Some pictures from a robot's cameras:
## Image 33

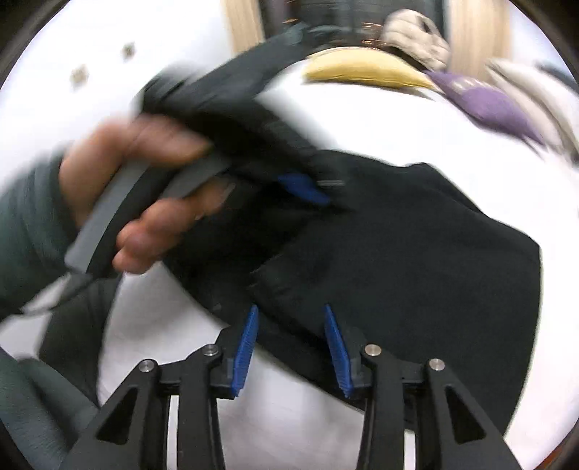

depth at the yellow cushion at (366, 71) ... 19.0 in
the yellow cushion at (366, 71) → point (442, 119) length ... 10.7 in
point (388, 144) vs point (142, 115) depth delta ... 9.7 in
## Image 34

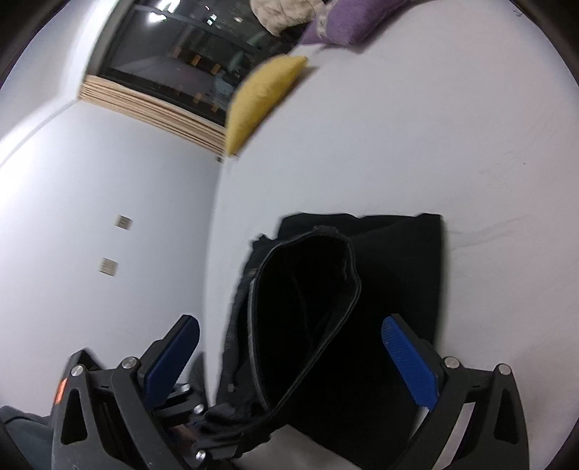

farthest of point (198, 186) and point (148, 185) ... point (198, 186)
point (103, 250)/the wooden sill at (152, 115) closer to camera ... point (103, 250)
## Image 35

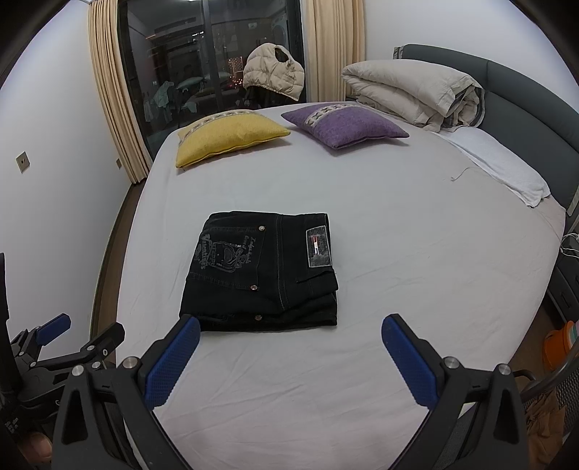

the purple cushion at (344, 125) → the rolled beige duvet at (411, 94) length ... 39.5 in
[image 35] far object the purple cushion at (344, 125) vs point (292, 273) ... the purple cushion at (344, 125)
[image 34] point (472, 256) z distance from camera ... 5.5 in
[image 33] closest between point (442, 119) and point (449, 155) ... point (449, 155)
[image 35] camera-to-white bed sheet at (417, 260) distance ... 16.3 in
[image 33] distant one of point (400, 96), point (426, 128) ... point (400, 96)
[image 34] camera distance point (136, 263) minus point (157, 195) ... -14.9 in
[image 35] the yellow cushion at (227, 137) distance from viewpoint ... 29.7 in
